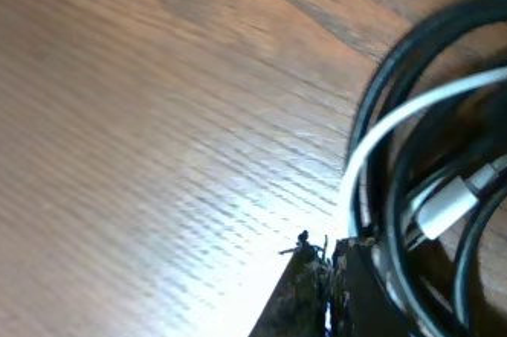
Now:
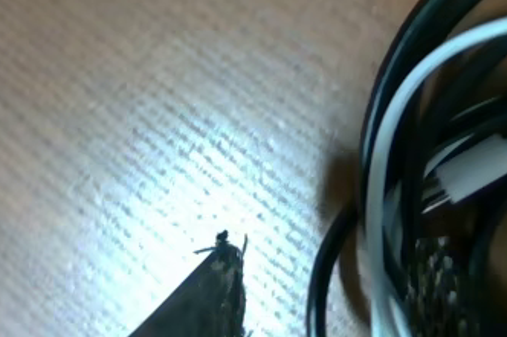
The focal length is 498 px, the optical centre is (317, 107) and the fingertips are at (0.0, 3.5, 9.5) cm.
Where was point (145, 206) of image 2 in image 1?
[196, 282]
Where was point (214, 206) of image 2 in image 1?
[251, 274]
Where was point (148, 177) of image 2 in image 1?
[195, 258]
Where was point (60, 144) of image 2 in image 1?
[123, 241]
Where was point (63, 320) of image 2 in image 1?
out of view
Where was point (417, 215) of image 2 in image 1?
[405, 253]
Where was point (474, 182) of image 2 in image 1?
[445, 219]
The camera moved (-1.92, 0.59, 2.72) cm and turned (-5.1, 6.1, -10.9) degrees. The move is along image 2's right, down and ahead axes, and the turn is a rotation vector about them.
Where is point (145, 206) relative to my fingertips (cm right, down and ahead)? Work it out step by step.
Same point in image 1: (196, 282)
Lens distortion: small
Corrected for the turn = (196, 282) rotated by (5.1, -6.1, 10.9) degrees = (115, 208)
Disparity in x = 115 - 145 = -30 px
Pixels from centre = 115 - 317 = -202 px
Depth = (focal length * move right - pixels from centre * move ahead) / disparity = (498 * (-1.92) - (-202) * 2.72) / (-30) = (-956.16 - (-549.44)) / (-30) = -406.72 / (-30) = 13.6 cm
Right of the camera = (x - centre x) * depth / focal length = (145 - 317) * 13.6 / 498 = -4.7 cm
Down from the camera = (y - centre y) * depth / focal length = (206 - 107) * 13.6 / 498 = 2.7 cm
From the fingertips = (right, down, depth) - fingertips = (-4.7, 2.7, 13.6) - (0.0, 3.5, 9.5) = (-4.7, -0.8, 4.1) cm
Between the fingers? no
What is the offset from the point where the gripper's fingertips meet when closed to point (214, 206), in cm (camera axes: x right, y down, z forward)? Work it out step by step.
Same point in image 1: (251, 274)
Lens distortion: small
Corrected for the turn = (251, 274) rotated by (5.1, -6.1, 10.9) degrees = (172, 209)
Disparity in x = 172 - 214 = -42 px
Pixels from centre = 172 - 317 = -145 px
Depth = (focal length * move right - pixels from centre * move ahead) / disparity = (498 * (-1.92) - (-145) * 2.72) / (-42) = (-956.16 - (-394.4)) / (-42) = -561.76 / (-42) = 13.4 cm
Right of the camera = (x - centre x) * depth / focal length = (214 - 317) * 13.4 / 498 = -2.8 cm
Down from the camera = (y - centre y) * depth / focal length = (206 - 107) * 13.4 / 498 = 2.7 cm
From the fingertips = (right, down, depth) - fingertips = (-2.8, 2.7, 13.4) - (0.0, 3.5, 9.5) = (-2.8, -0.8, 3.9) cm
Between the fingers? no
